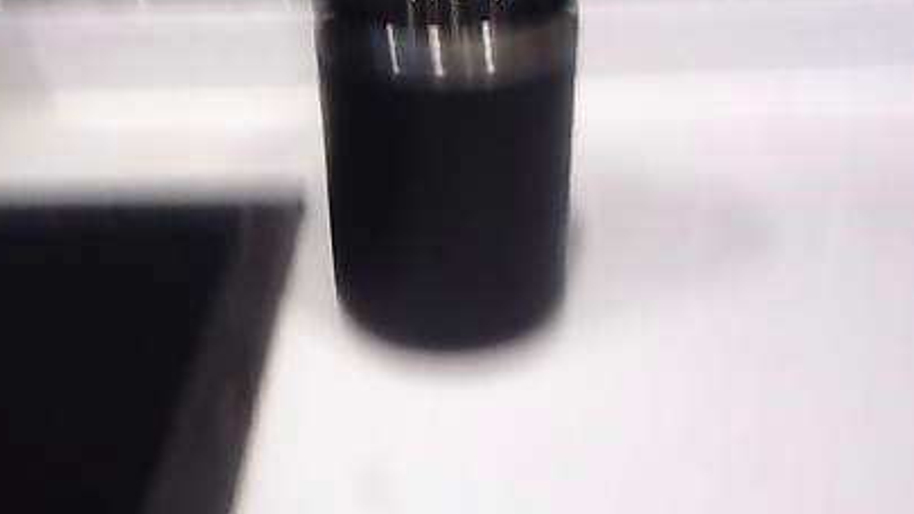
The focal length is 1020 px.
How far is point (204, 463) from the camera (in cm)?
30.5
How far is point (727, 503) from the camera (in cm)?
28.7
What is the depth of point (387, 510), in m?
0.29
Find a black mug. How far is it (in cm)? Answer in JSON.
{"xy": [447, 59], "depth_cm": 29.4}
